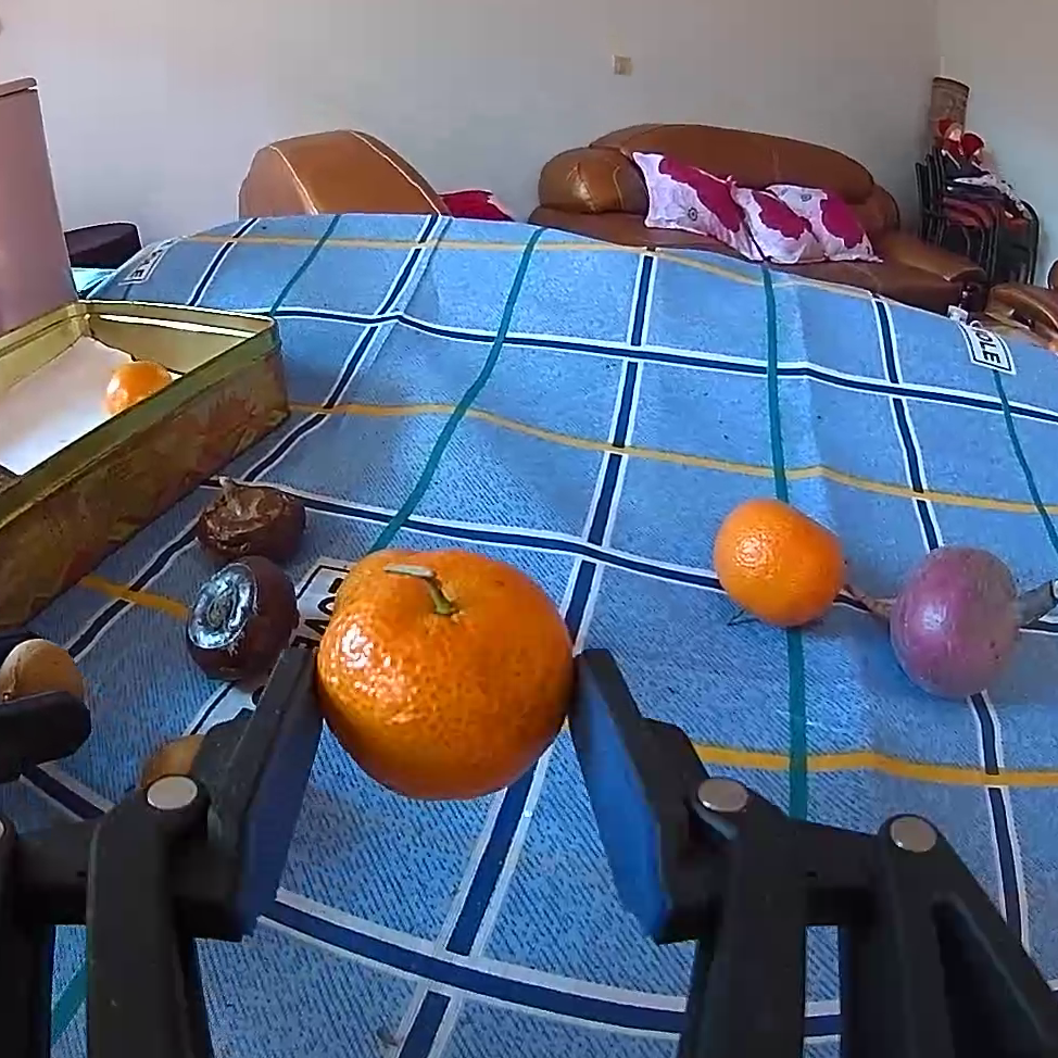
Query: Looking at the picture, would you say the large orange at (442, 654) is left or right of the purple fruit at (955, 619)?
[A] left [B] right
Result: A
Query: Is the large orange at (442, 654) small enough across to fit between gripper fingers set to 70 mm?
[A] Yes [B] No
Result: A
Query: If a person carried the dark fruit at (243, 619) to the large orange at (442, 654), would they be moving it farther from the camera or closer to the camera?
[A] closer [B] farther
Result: A
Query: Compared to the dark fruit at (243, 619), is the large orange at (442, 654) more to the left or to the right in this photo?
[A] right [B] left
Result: A
